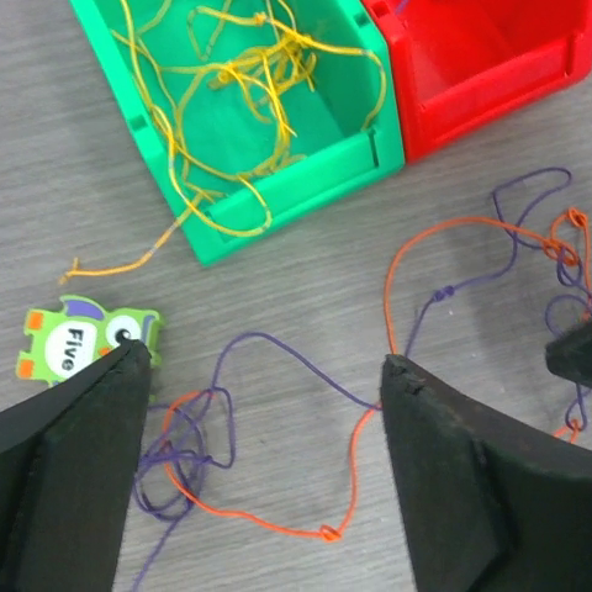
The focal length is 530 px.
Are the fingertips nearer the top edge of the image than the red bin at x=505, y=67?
No
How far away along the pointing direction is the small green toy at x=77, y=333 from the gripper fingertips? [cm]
8.0cm
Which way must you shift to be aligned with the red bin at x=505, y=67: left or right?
Right
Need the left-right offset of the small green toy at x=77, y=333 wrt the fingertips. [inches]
Left by 3.9in
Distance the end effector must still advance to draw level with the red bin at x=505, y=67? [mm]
187mm
